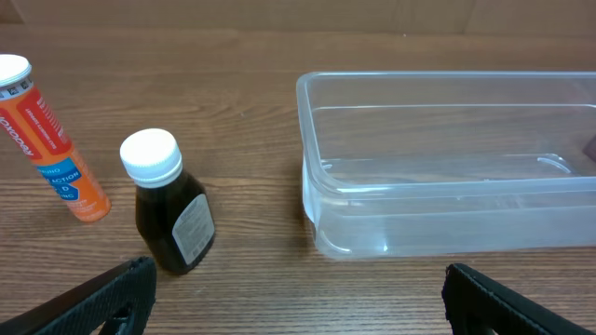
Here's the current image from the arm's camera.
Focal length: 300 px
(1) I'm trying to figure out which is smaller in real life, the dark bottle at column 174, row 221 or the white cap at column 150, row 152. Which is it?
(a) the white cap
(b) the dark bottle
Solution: (a)
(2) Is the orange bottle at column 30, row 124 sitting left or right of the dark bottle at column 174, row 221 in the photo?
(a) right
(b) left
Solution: (b)
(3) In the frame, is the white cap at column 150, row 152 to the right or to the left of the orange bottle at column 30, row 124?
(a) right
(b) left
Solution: (a)
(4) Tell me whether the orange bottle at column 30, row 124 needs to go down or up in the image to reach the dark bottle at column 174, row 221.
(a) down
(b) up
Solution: (a)
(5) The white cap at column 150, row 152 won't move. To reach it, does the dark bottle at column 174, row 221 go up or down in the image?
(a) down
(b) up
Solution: (b)
